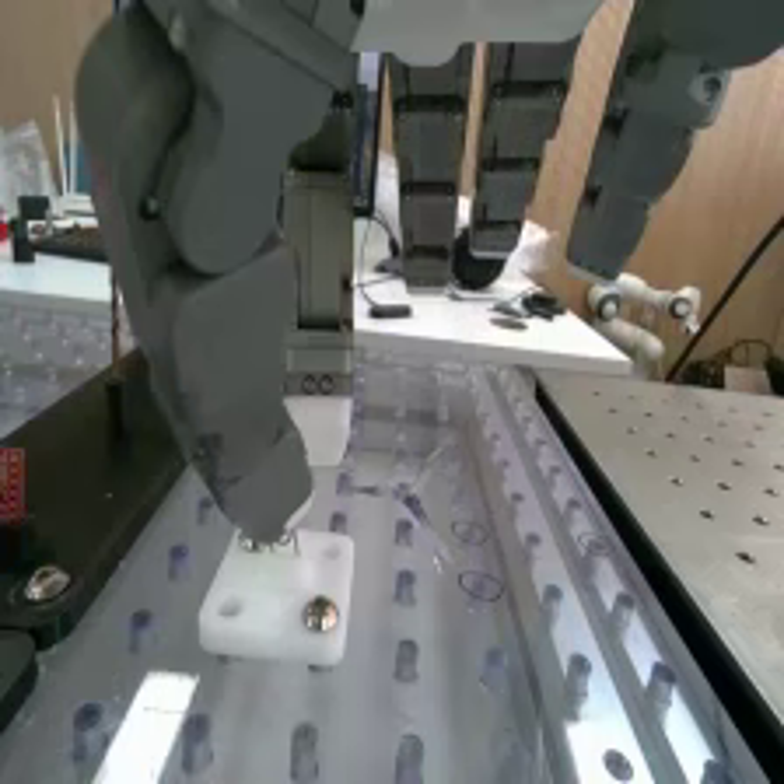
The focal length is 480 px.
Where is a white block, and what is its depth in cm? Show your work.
Location: (281, 600)
Edge pixels: (210, 586), (349, 602)
Apparent span = √((349 − 210)² + (602 − 586)²) = 140 px
Physical span ≈ 3.9 cm
Distance from the camera = focal length × physical span / apparent span = 480 × 3.9 / 140 = 13.4 cm
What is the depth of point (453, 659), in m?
0.133
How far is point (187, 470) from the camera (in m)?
0.193
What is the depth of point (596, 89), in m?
2.346
